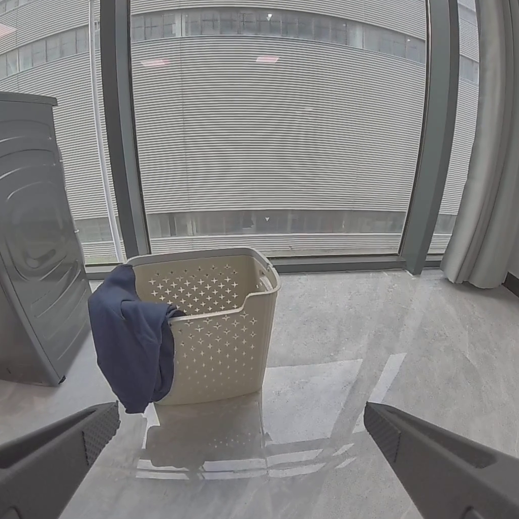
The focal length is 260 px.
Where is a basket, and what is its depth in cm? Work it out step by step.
Position in the image: (225, 290)
Opposite edges: (200, 250), (226, 398)
Size in the image = sqrt((226 - 200)**2 + (398 - 250)**2) = 150 px
True size ~ 41.5 cm
Depth = focal length * true size / size in the image = 260 * 41.5 / 150 = 71.9 cm
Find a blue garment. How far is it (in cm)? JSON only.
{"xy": [130, 328], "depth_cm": 47.5}
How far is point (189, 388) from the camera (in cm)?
64.0
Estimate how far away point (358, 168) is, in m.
1.205
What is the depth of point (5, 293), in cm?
51.4
